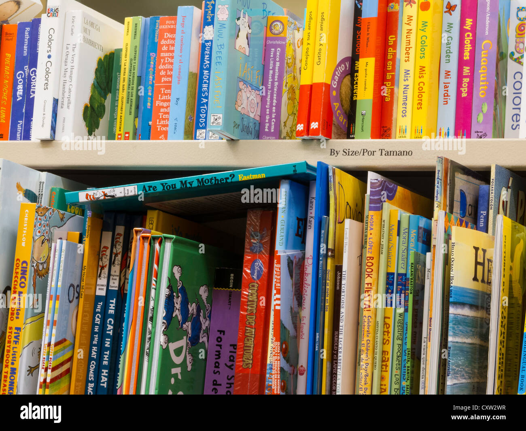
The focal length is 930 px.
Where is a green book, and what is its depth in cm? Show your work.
Location: (399, 306)
Edges: (395, 393), (403, 213)
Size in pixels = √((403 - 395)² + (393 - 213)²) = 180 px
Real size ≈ 15.7 cm
Depth = focal length · real size / size in pixels = 930 · 15.7 / 180 = 81.1 cm
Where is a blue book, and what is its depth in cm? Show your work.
Location: (185, 187)
Edges: (66, 201), (314, 170)
Size in pixels = √((314 - 66)² + (201 - 170)²) = 250 px
Real size ≈ 24.2 cm
Depth = focal length · real size / size in pixels = 930 · 24.2 / 250 = 90.0 cm
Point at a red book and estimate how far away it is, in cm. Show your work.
Location: (254, 304)
Edges: (250, 394), (261, 211)
Size in pixels = √((261 - 250)² + (394 - 211)²) = 183 px
Real size ≈ 17.2 cm
Depth = focal length · real size / size in pixels = 930 · 17.2 / 183 = 87.4 cm
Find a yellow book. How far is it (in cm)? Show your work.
Location: (338, 212)
Edges: (323, 392), (346, 173)
Size in pixels = √((346 - 323)² + (392 - 173)²) = 220 px
Real size ≈ 20.2 cm
Depth = focal length · real size / size in pixels = 930 · 20.2 / 220 = 85.4 cm
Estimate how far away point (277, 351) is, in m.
0.833
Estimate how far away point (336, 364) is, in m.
0.830
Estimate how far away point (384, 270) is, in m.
0.820
